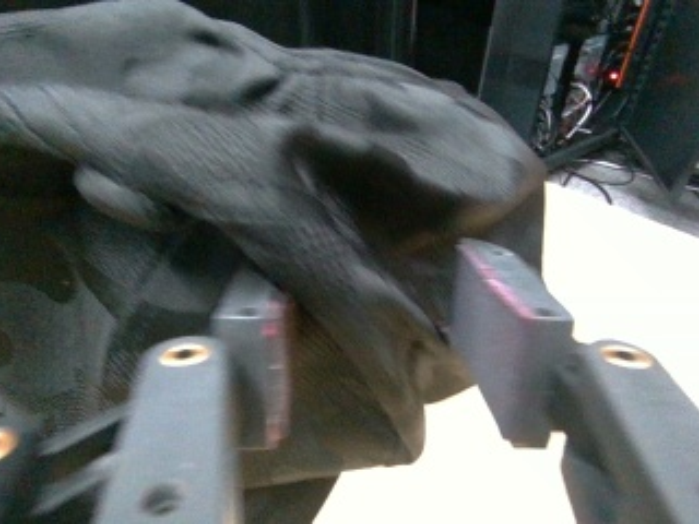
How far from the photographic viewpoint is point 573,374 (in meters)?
0.073

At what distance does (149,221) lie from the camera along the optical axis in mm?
90

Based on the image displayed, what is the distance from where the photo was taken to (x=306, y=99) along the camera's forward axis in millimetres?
97

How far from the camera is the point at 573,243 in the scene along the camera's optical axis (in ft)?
1.396

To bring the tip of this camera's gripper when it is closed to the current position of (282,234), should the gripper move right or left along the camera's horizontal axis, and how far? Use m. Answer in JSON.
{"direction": "left", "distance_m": 0.018}

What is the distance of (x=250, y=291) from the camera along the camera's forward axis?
0.285 ft

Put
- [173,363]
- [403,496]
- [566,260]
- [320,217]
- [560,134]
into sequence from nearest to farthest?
1. [173,363]
2. [320,217]
3. [403,496]
4. [566,260]
5. [560,134]

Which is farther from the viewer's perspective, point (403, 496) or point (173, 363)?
point (403, 496)

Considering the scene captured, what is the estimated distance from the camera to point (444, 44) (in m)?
1.455

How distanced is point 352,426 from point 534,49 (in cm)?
126.3

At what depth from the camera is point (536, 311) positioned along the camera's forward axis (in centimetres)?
7.9

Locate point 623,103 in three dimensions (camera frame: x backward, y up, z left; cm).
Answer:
(-173.3, 57.4, -99.2)

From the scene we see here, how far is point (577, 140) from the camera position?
1.662 m

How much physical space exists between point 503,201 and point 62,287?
10.5 cm

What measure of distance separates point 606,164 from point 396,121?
6.405 ft

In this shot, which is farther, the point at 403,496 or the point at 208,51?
the point at 403,496

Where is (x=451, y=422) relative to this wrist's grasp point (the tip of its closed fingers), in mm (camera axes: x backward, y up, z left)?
(-174, -88, -55)

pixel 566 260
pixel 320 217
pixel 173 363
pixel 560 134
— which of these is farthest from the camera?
pixel 560 134

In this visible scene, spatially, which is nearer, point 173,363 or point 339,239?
point 173,363

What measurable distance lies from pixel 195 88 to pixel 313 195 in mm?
31

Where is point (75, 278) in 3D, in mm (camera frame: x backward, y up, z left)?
(-109, -4, 64)

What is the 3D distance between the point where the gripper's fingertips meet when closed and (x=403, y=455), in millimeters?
41

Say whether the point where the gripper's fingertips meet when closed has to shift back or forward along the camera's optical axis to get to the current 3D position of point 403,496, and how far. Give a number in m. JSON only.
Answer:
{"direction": "forward", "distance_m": 0.140}

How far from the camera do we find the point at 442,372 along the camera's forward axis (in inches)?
4.75

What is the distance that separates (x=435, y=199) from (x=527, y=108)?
129.7cm

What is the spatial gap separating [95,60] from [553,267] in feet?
1.253

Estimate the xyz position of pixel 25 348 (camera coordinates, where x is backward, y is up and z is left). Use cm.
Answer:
(-11.6, -2.2, 8.2)
